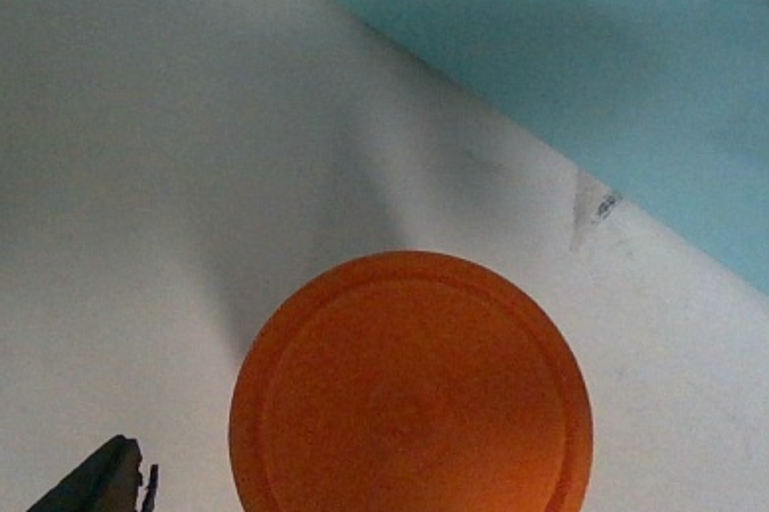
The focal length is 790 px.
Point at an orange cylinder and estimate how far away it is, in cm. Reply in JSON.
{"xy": [410, 437], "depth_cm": 9.9}
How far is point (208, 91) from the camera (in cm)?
19.0
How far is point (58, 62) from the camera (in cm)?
18.8
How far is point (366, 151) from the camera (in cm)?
19.2
